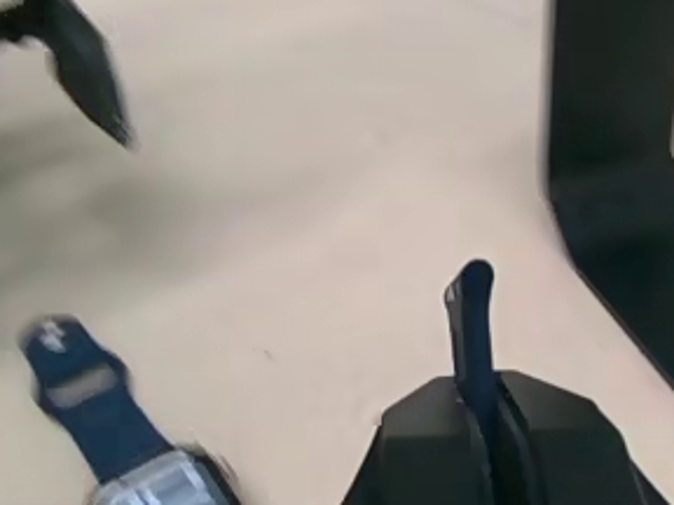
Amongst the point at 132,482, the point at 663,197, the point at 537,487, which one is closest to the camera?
the point at 537,487

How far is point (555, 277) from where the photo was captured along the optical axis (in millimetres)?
300

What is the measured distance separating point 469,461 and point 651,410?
18.9 cm

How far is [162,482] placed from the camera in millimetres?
225

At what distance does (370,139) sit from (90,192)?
11.7 centimetres

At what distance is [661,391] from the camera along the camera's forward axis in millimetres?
250

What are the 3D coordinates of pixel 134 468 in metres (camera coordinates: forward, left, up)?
(0.238, 0.052, -0.056)

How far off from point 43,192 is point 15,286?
63mm

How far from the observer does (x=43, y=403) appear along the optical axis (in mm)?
271

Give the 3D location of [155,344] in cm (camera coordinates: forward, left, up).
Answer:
(29.0, 5.7, -2.9)

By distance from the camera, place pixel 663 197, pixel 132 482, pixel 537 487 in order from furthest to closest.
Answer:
pixel 663 197 → pixel 132 482 → pixel 537 487

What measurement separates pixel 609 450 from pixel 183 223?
0.288 metres

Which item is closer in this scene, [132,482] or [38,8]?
[132,482]

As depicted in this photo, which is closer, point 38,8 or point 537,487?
point 537,487

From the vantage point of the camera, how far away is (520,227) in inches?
12.82

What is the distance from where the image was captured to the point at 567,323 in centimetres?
27.9

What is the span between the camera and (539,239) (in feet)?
1.047

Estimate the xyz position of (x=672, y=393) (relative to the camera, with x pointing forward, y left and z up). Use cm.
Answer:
(24.8, -9.3, -3.9)

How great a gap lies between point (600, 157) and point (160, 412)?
0.168m

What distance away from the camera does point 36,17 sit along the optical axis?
335 millimetres

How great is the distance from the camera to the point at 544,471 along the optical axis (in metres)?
0.071

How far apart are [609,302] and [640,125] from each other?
66 mm
